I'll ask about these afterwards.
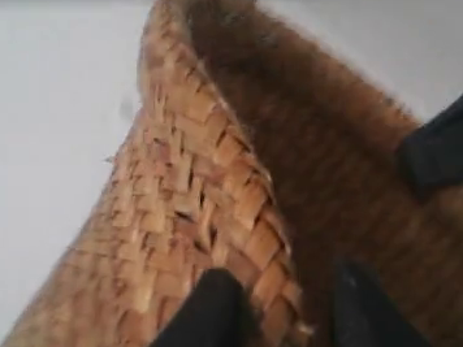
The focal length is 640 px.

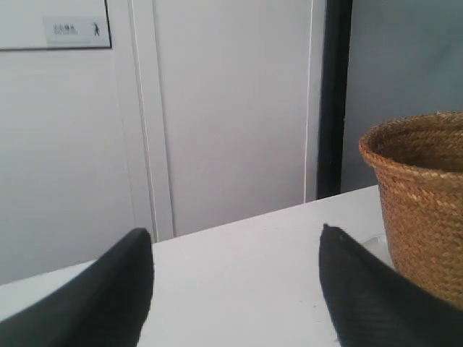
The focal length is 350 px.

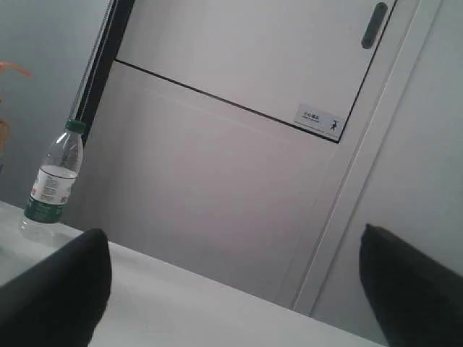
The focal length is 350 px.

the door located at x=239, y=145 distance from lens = 101.6cm
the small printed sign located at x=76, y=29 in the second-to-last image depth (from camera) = 83.1cm
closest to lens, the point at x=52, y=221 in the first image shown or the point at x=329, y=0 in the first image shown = The point at x=52, y=221 in the first image shown
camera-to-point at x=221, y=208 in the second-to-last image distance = 108.6cm
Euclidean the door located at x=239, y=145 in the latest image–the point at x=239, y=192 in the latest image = 13.8cm
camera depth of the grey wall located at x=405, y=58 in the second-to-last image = 97.7cm
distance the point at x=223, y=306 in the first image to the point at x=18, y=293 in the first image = 42.5cm
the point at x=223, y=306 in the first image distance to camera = 9.8cm
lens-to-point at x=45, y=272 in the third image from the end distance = 50.9cm
